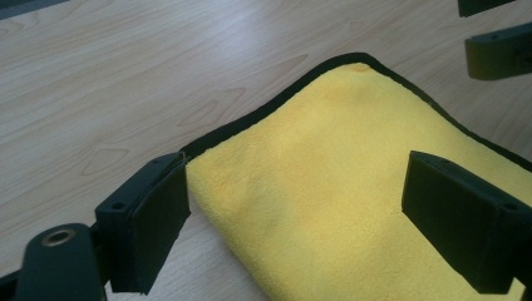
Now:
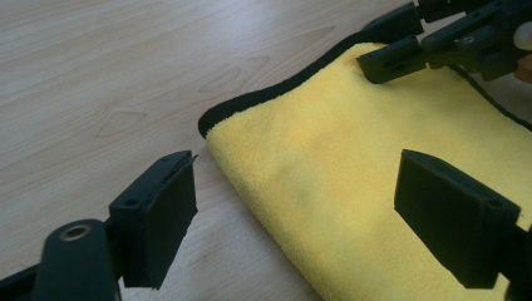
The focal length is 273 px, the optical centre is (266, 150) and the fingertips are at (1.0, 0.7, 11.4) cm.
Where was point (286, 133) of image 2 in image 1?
[258, 163]
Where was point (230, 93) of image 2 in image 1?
[207, 125]
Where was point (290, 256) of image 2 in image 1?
[260, 284]
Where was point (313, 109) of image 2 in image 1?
[283, 139]
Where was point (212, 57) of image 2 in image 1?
[192, 90]
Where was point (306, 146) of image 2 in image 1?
[276, 175]
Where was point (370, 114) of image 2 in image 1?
[339, 142]
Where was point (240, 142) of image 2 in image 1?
[211, 178]
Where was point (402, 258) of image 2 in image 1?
[367, 280]
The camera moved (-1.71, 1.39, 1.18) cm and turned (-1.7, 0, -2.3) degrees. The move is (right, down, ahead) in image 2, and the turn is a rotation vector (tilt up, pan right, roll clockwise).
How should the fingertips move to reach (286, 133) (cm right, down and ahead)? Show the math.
Same point in image 1: (258, 163)
Lens distortion: small
With the camera's turn undone = (258, 163) rotated by (1.7, 0, 2.3) degrees = (258, 155)
Disparity in x = 258 - 286 = -28 px
Pixels from centre = 258 - 266 = -8 px
Depth = (focal length * move right - pixels from centre * move ahead) / disparity = (273 * (-1.71) - (-8) * 1.18) / (-28) = (-466.83 - (-9.44)) / (-28) = -457.39 / (-28) = 16.3 cm
Right of the camera = (x - centre x) * depth / focal length = (286 - 266) * 16.3 / 273 = 1.2 cm
Down from the camera = (y - centre y) * depth / focal length = (133 - 150) * 16.3 / 273 = -1.0 cm
Offset = (right, down, depth) - fingertips = (1.2, -1.0, 16.3) - (1.0, 0.7, 11.4) = (0.2, -1.7, 4.9) cm
Between the fingers? no
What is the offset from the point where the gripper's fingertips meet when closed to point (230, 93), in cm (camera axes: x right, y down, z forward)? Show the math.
Same point in image 1: (207, 125)
Lens distortion: small
With the camera's turn undone = (207, 125) rotated by (1.7, 0, 2.3) degrees = (208, 114)
Disparity in x = 208 - 230 = -22 px
Pixels from centre = 208 - 266 = -58 px
Depth = (focal length * move right - pixels from centre * move ahead) / disparity = (273 * (-1.71) - (-58) * 1.18) / (-22) = (-466.83 - (-68.44)) / (-22) = -398.39 / (-22) = 18.1 cm
Right of the camera = (x - centre x) * depth / focal length = (230 - 266) * 18.1 / 273 = -2.4 cm
Down from the camera = (y - centre y) * depth / focal length = (93 - 150) * 18.1 / 273 = -3.8 cm
Offset = (right, down, depth) - fingertips = (-2.4, -3.8, 18.1) - (1.0, 0.7, 11.4) = (-3.4, -4.5, 6.7) cm
Between the fingers? no
